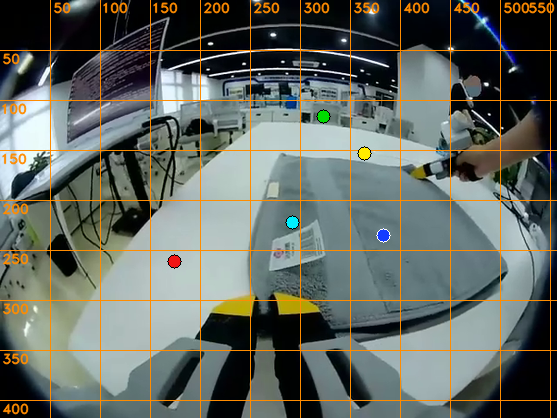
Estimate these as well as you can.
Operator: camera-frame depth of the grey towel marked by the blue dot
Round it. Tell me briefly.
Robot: 0.17 m, roughly.
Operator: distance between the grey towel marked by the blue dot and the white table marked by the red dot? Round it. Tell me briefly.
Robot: About 0.21 m.
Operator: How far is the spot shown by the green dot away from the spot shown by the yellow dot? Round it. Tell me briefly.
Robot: Approximately 2.46 m.
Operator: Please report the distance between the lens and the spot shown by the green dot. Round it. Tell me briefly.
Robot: 2.49 m from the camera.
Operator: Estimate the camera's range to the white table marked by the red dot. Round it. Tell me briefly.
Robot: Roughly 0.15 m from the viewpoint.
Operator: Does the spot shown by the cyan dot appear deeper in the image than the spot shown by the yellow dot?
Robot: no
